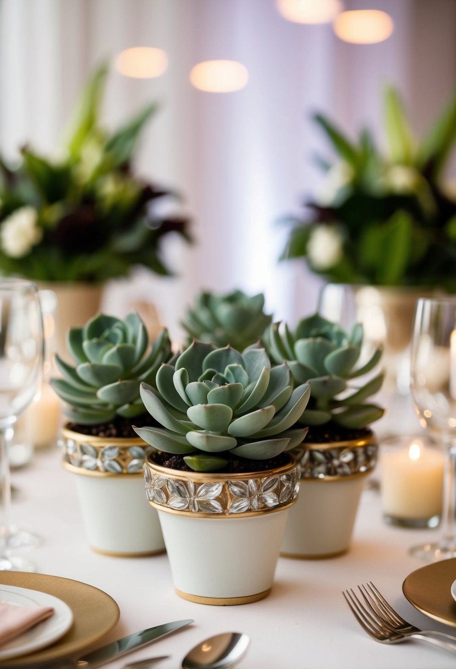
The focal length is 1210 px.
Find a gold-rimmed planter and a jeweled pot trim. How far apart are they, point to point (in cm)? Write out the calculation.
Gold-rimmed planter: pixel (222, 528), depth ≈ 67.2 cm
Jeweled pot trim: pixel (221, 491), depth ≈ 66.4 cm
Difference across the image ≈ 2.2 cm
Depth difference = 67.2 − 66.4 = 0.8 cm
Distance = √(difference across the image² + depth difference²) = √(2.2² + 0.8²) = 2.3 cm
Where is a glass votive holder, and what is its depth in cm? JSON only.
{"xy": [411, 481], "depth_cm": 85.7}
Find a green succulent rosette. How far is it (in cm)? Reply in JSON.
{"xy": [223, 407], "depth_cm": 65.1}
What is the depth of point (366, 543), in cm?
80.5
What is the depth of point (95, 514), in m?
0.76
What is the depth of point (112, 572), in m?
0.74
